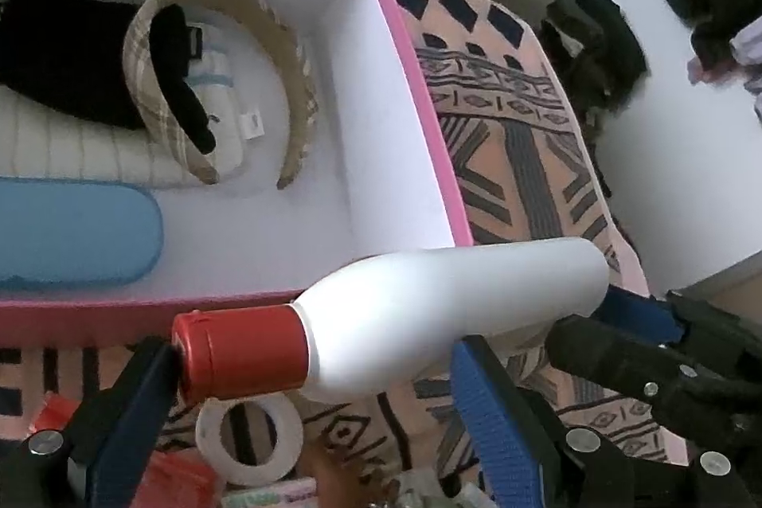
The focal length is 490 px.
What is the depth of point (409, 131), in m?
0.270
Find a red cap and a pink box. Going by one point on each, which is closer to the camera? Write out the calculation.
Red cap: pixel (249, 351), depth ≈ 11.1 cm
Pink box: pixel (373, 189), depth ≈ 30.5 cm
Comparison: 11.1 < 30.5
Closer to the camera: red cap
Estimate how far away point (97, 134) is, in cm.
25.4
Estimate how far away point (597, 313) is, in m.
0.180
